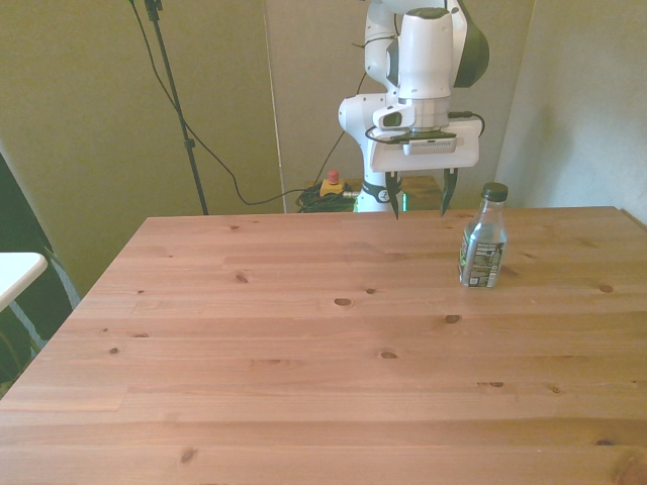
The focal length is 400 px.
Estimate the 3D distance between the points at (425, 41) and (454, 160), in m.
0.20
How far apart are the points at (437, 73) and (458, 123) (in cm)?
10.4
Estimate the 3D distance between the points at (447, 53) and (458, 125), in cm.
12.1
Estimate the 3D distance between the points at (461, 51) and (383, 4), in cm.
25.1
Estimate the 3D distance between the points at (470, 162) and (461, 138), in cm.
4.5
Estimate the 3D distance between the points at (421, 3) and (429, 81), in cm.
27.8
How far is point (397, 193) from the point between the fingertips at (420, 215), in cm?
7.0
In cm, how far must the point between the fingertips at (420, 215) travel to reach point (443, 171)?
9.5
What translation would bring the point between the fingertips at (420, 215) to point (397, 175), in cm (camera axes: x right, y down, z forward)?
-5.2, -7.1, -4.5
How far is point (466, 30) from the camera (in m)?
0.70
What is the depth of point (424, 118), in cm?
65.3
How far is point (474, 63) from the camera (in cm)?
68.9
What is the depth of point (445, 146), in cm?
69.6
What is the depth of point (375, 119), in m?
0.68
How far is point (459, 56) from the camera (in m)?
0.69
